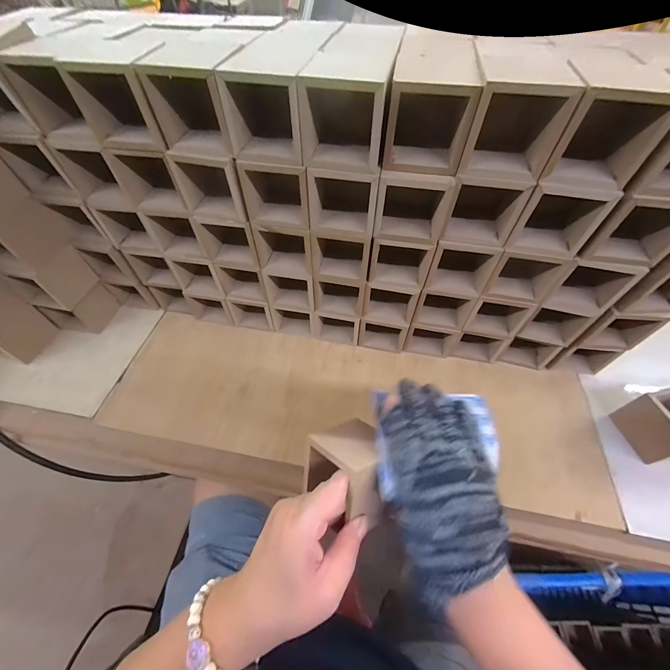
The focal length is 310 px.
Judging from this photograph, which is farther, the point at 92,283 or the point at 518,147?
the point at 92,283

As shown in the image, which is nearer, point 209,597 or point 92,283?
point 209,597

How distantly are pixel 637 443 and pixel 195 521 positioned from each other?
573mm

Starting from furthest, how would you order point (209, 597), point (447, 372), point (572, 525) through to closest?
point (447, 372)
point (572, 525)
point (209, 597)

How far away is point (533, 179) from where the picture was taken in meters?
0.246

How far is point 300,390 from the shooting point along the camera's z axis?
15.79 inches

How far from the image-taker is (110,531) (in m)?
0.539

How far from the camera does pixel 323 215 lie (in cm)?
31.3

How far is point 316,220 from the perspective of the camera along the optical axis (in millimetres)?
306

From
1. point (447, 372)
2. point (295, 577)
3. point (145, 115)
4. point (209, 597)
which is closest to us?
point (295, 577)

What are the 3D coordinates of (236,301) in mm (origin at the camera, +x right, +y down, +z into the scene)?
(-134, -45, 422)

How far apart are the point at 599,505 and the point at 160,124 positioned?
1.815 ft

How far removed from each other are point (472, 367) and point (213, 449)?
0.345 m

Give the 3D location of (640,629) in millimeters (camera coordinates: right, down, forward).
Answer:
(622, 599, 635)

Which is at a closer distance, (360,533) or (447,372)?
(360,533)

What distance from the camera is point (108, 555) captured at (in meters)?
0.515

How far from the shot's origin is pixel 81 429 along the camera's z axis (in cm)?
37.9

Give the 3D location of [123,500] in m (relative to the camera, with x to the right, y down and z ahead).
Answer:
(-0.385, 0.301, 0.568)

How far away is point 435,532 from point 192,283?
39.9 cm

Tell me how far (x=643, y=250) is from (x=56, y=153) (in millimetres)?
557

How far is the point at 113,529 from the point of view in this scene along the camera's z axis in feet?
1.770

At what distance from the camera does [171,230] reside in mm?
384

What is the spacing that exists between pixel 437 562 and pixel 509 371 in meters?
0.294
